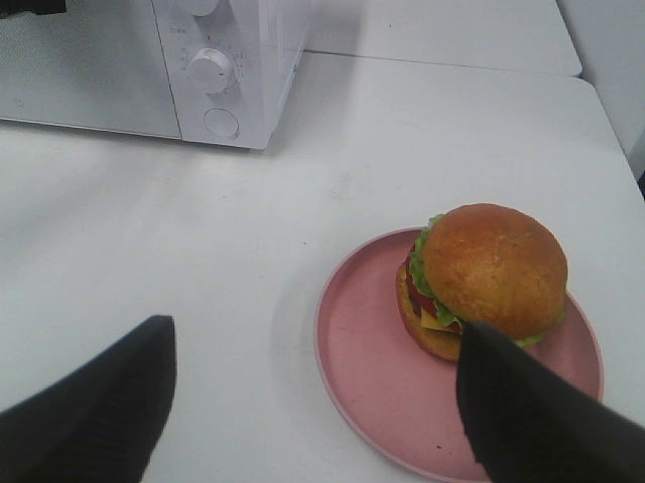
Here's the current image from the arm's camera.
Q: How far does the round pink plate at (373,352) sit from the gripper fingertips?
A: 27.1cm
Q: gripper to the burger at (489,273): go left or go right?
A: Right
Q: Estimate depth: the burger at (489,273).
A: 31.2cm
